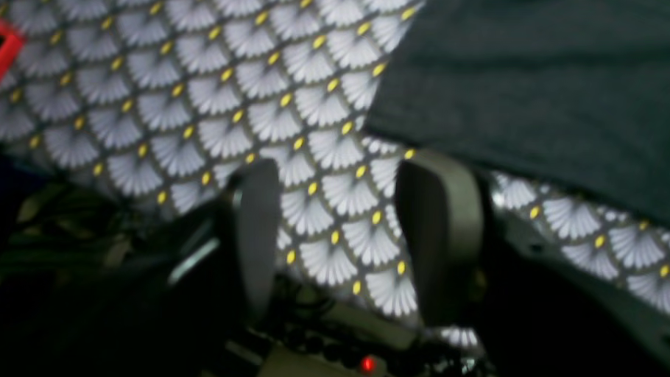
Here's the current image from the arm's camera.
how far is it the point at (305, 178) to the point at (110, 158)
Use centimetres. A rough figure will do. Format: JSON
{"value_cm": 11}

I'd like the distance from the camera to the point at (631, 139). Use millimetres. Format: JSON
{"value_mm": 226}

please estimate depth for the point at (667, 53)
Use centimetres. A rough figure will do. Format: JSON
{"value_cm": 24}

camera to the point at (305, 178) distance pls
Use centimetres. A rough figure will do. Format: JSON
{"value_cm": 23}

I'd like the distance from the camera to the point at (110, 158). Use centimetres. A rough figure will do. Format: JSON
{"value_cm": 23}

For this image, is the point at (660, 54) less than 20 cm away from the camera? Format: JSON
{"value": false}

